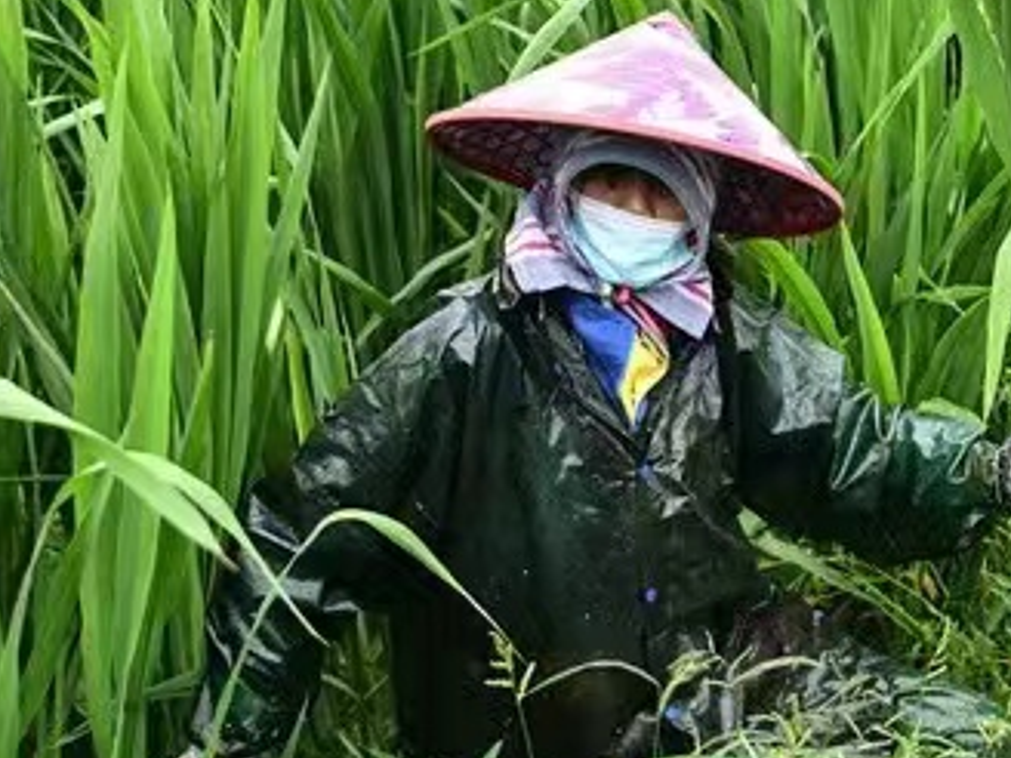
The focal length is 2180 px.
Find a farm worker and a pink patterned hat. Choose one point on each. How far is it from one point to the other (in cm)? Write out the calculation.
Farm worker: pixel (599, 460), depth ≈ 218.7 cm
Pink patterned hat: pixel (654, 112), depth ≈ 209.4 cm
Offset in the image plane ≈ 34.5 cm
Depth offset = 218.7 - 209.4 = 9.3 cm
Total distance = √(offset in the image plane² + depth offset²) = √(34.5² + 9.3²) = 35.7 cm
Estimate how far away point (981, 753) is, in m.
2.317
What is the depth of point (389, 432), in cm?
215.1
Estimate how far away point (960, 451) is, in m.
2.283
